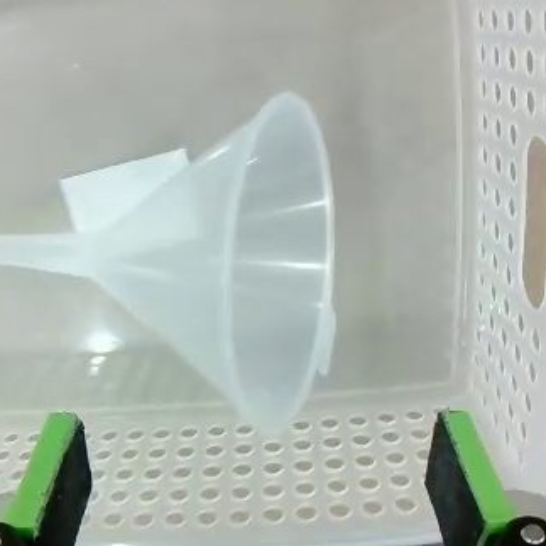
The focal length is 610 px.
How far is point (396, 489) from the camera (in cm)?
21.4
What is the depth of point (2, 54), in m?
0.214
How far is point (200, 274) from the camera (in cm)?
24.1
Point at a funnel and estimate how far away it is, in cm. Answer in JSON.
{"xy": [217, 259], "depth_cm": 23.7}
